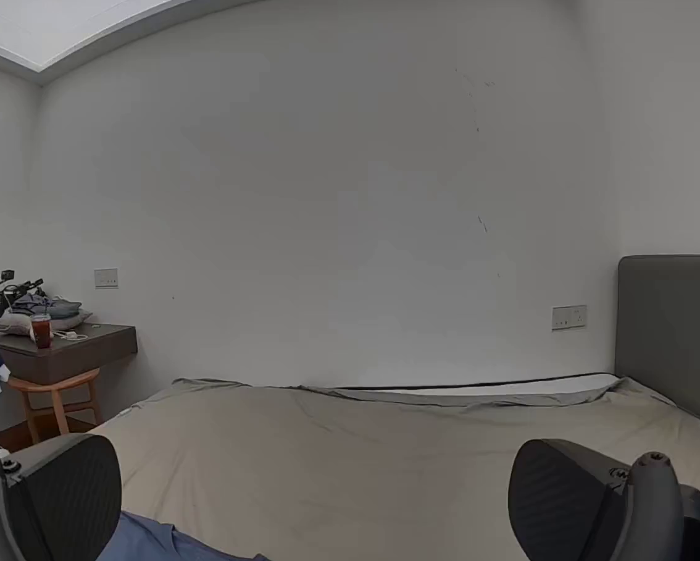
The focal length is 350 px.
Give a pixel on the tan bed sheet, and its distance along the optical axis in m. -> (368,469), 0.8 m
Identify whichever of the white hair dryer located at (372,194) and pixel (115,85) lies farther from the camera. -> White hair dryer not visible
